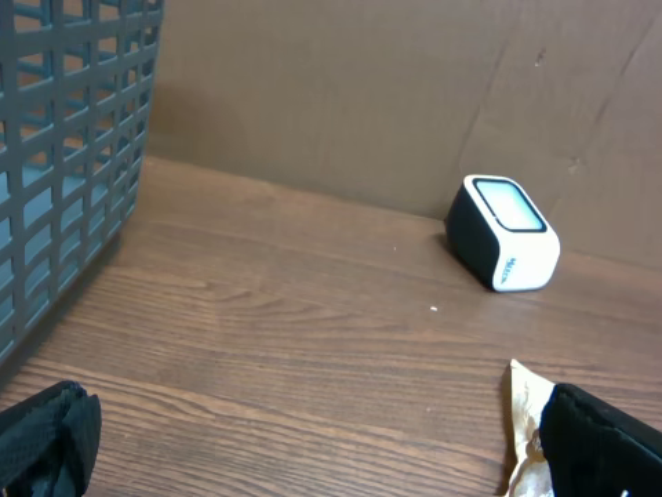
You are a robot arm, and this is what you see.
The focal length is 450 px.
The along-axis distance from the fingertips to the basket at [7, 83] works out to 0.118 m.
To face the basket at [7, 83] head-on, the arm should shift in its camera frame up.
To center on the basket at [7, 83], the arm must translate left.
